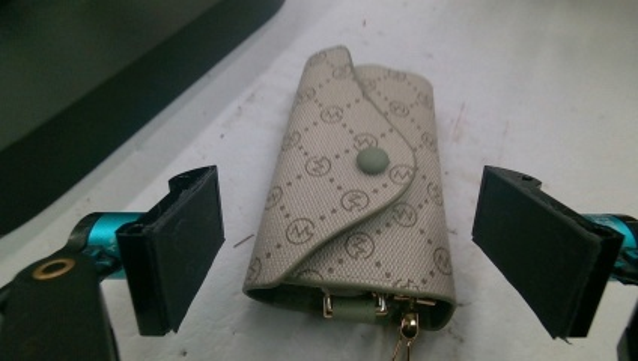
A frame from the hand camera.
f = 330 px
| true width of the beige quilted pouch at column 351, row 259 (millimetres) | 59 |
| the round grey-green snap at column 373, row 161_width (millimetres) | 10 |
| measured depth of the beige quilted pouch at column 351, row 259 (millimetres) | 94 |
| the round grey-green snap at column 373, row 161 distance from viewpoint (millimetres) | 107 |
